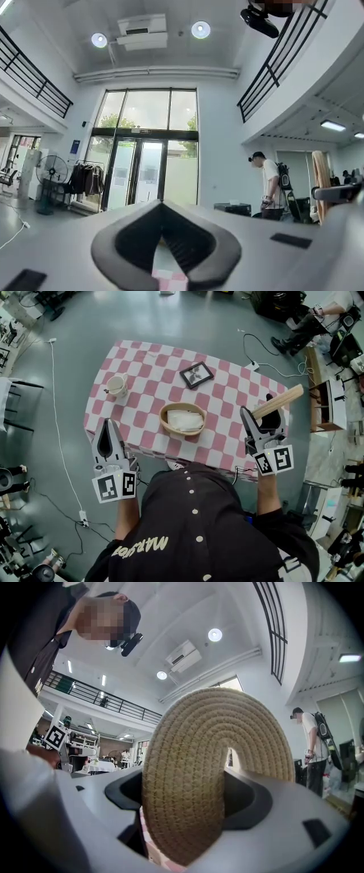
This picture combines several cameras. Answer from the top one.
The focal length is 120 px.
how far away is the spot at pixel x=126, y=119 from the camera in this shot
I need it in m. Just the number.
3.71
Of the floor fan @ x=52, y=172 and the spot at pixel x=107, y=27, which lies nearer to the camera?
floor fan @ x=52, y=172
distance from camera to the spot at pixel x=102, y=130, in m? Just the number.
3.50
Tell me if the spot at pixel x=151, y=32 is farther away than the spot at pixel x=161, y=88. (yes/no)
no
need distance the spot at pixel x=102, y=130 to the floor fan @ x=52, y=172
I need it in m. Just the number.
2.01
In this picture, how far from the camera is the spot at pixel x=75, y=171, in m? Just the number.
2.59
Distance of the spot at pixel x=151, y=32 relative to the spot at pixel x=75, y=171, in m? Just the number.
4.60
